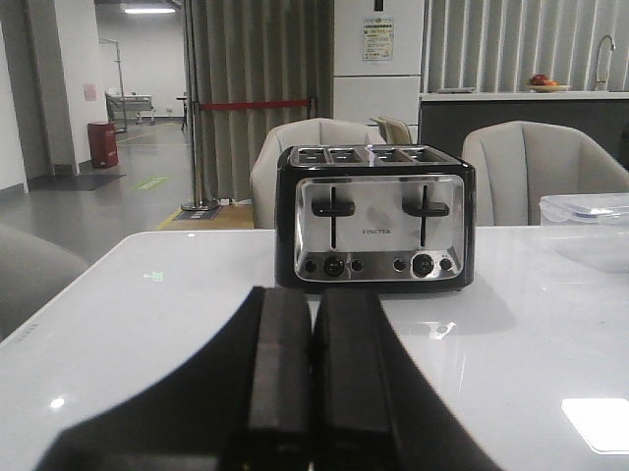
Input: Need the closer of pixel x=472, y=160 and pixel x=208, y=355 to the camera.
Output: pixel x=208, y=355
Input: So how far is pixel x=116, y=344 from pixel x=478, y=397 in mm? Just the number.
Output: 369
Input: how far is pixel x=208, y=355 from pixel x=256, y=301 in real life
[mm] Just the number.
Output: 25
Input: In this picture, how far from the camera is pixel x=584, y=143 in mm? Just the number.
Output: 1348
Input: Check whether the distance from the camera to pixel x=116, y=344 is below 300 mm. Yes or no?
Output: no
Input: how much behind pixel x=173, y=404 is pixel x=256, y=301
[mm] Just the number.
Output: 40
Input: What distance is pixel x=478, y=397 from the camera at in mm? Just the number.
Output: 422
